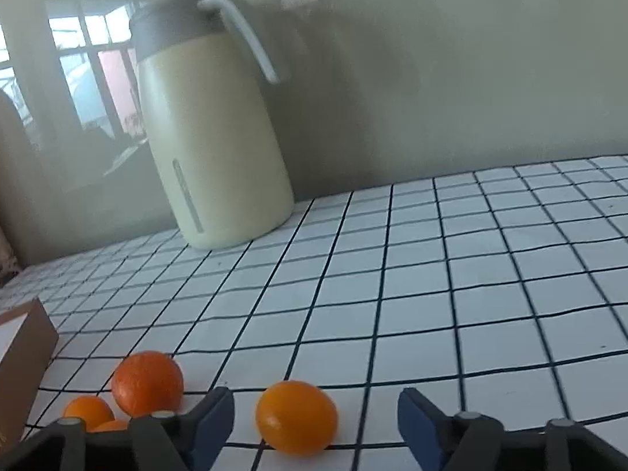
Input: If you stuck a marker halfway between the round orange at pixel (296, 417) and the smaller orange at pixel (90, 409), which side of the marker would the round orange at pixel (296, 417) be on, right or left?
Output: Right
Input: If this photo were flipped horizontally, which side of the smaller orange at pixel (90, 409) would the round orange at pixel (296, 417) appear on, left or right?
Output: Left
